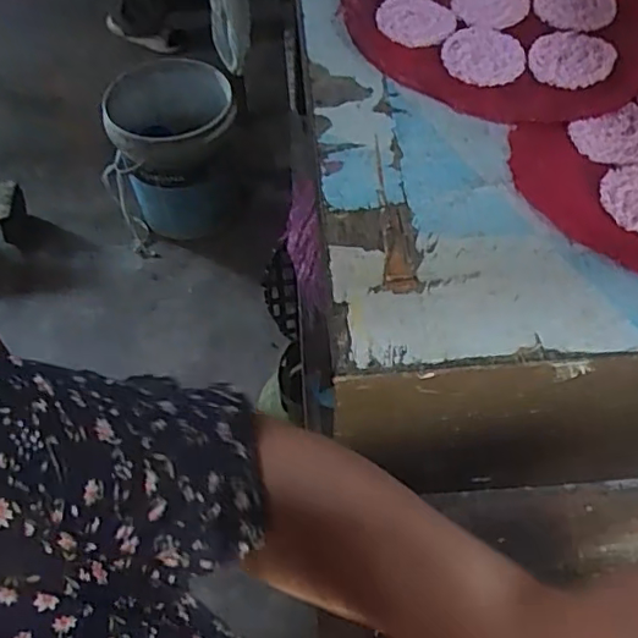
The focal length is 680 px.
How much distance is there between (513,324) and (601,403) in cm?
10.5

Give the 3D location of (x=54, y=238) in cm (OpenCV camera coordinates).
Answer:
(-70.5, -21.3, 181.2)

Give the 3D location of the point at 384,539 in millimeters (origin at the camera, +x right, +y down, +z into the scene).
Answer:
(29, 98, 301)

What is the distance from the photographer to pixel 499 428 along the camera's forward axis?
1.782 ft

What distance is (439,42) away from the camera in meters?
0.675

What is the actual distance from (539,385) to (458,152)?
220 mm

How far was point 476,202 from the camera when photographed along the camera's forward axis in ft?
1.822

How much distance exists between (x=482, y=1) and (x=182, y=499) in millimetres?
608

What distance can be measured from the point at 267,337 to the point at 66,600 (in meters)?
1.377

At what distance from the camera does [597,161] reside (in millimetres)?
577

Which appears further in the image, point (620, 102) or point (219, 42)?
point (219, 42)

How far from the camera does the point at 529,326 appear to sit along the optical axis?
1.591 feet

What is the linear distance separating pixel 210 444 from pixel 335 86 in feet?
1.378

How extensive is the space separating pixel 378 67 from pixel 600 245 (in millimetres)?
271

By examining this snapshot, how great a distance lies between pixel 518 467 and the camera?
2.021 feet

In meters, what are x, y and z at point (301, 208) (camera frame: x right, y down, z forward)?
(-0.023, -0.141, 0.865)

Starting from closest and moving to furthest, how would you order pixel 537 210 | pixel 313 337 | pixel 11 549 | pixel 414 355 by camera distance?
pixel 11 549 < pixel 414 355 < pixel 537 210 < pixel 313 337

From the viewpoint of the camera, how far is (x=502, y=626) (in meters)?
0.258

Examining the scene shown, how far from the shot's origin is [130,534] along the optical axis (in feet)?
0.982

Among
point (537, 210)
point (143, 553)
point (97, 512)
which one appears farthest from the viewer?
point (537, 210)

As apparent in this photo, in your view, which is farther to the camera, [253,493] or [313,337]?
[313,337]

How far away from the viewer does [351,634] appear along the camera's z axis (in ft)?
1.876

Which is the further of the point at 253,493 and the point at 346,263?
the point at 346,263
